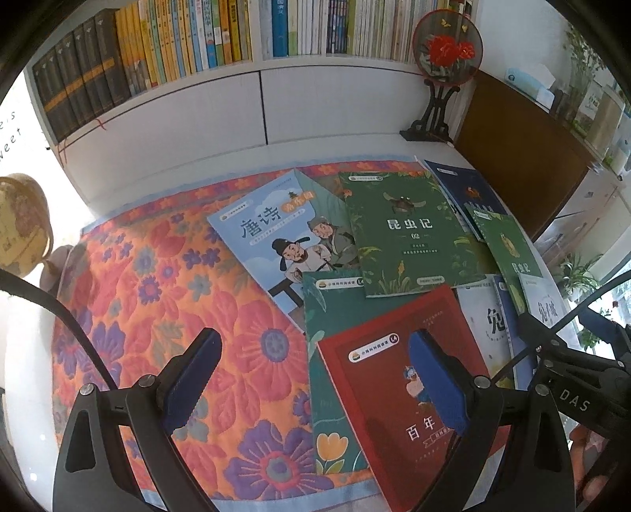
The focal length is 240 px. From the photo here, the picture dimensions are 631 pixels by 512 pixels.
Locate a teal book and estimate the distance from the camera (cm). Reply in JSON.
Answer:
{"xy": [335, 315], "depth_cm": 25.0}

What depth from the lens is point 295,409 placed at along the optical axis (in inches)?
8.03

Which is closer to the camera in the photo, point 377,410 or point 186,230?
point 377,410

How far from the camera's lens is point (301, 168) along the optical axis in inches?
16.16

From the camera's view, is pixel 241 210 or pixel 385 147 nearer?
pixel 241 210

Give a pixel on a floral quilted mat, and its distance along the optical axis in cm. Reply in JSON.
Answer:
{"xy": [157, 284], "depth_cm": 27.1}

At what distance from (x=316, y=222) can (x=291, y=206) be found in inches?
1.77

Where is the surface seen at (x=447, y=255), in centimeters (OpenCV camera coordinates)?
(17.3, -1.0, 27.9)

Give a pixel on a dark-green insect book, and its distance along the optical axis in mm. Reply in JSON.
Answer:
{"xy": [406, 232], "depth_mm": 301}

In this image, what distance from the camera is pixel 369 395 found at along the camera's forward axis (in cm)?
20.4

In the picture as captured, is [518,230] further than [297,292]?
Yes

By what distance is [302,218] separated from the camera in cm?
32.5

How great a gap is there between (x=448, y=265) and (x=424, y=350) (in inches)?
8.55

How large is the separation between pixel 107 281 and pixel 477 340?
1.665 ft

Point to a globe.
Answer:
(19,224)

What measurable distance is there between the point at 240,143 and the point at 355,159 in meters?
0.24

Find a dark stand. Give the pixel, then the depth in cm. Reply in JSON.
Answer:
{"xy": [435, 113], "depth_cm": 45.0}

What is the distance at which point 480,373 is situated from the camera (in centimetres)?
20.3

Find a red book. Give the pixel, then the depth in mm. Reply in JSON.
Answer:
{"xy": [378, 394], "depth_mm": 204}

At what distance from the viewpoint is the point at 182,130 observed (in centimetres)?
37.7

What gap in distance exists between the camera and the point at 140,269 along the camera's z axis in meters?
0.28

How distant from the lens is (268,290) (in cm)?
26.7

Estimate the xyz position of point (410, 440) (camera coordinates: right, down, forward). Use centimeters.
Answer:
(9.7, 17.5, 17.7)
